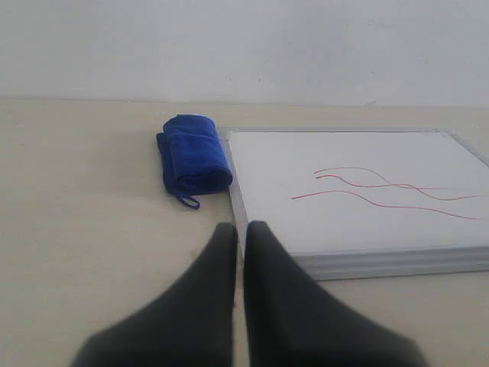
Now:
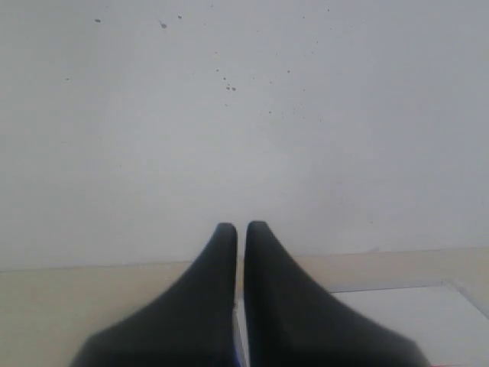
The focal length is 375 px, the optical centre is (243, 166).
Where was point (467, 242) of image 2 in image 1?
[467, 100]
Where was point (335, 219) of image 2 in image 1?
[335, 64]
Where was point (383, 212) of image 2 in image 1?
[387, 59]
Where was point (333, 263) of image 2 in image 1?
[328, 111]
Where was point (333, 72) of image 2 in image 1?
out of view
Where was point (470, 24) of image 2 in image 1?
out of view
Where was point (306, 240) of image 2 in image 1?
[302, 87]
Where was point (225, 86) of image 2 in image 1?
out of view
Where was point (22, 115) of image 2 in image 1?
out of view
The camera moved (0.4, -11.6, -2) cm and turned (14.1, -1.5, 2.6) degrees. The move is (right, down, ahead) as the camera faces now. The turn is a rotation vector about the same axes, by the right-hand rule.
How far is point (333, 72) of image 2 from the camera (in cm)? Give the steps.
Match in image 1: out of view, so can't triangulate
Depth ≈ 60.1 cm
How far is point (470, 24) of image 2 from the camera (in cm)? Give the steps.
Match in image 1: out of view, so can't triangulate
Depth ≈ 60.1 cm
